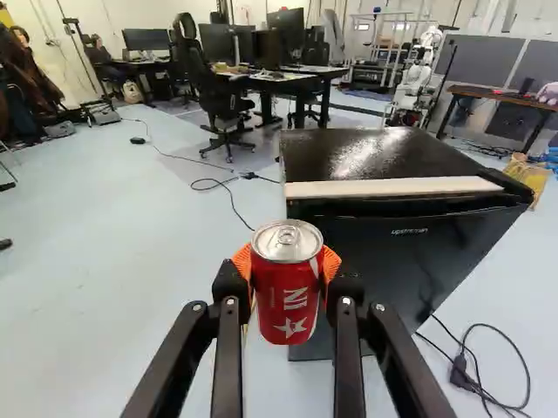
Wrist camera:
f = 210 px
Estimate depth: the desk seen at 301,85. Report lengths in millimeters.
Looks like 1668 millimeters.
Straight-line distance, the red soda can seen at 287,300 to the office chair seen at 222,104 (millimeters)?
approx 2160 millimeters
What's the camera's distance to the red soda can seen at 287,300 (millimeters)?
Its depth is about 163 millimeters.
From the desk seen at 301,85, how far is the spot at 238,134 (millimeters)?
Just about 1427 millimeters.
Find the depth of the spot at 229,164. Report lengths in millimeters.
Approximately 2228 millimeters.
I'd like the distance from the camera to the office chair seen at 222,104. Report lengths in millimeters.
Close to 1922 millimeters.
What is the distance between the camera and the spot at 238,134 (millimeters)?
The camera is 2861 millimeters from the spot at 238,134.
